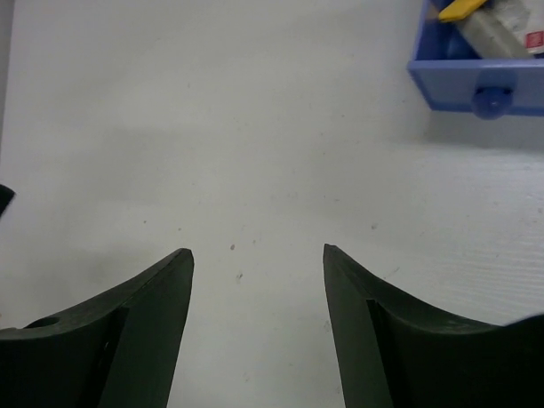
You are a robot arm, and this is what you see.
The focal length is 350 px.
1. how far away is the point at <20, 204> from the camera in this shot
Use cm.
Seen from the camera, the point at <20, 204> lies at a depth of 55.0 cm.
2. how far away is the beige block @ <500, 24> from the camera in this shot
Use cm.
Seen from the camera, the beige block @ <500, 24> lies at a depth of 18.8 cm.
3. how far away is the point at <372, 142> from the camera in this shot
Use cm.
Seen from the camera, the point at <372, 142> lies at a depth of 25.5 cm.
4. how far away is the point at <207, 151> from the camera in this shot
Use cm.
Seen from the camera, the point at <207, 151> lies at a depth of 34.0 cm.
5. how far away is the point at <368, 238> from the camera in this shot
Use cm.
Seen from the camera, the point at <368, 238> lies at a depth of 25.2 cm.
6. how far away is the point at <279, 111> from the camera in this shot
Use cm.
Seen from the camera, the point at <279, 111> lies at a depth of 29.9 cm.
